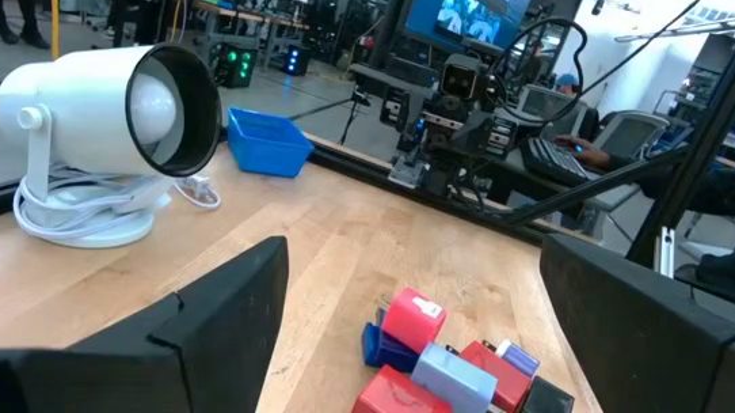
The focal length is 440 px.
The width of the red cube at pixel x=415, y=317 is 4 centimeters.
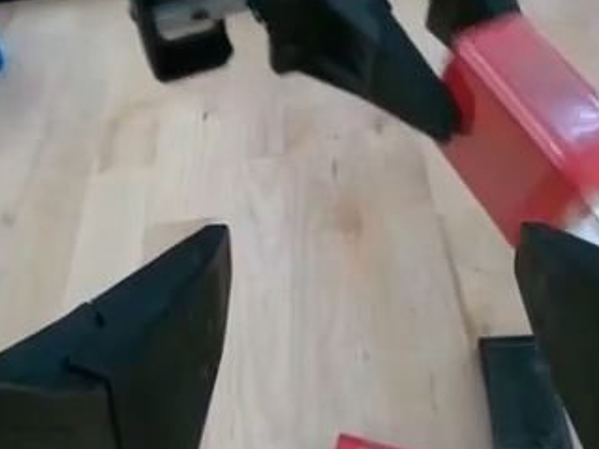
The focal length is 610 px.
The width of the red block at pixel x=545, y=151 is 4 centimeters.
